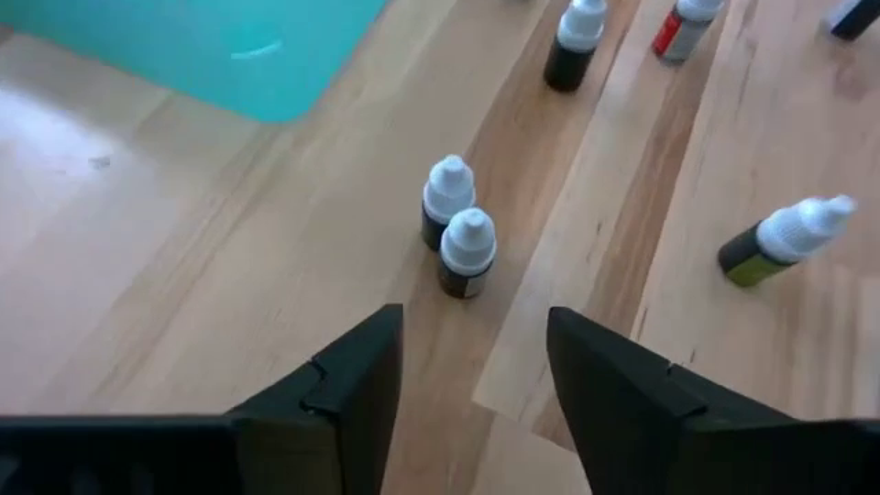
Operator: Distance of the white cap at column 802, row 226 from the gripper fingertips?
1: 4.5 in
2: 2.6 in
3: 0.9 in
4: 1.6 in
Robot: 1: 4.5 in
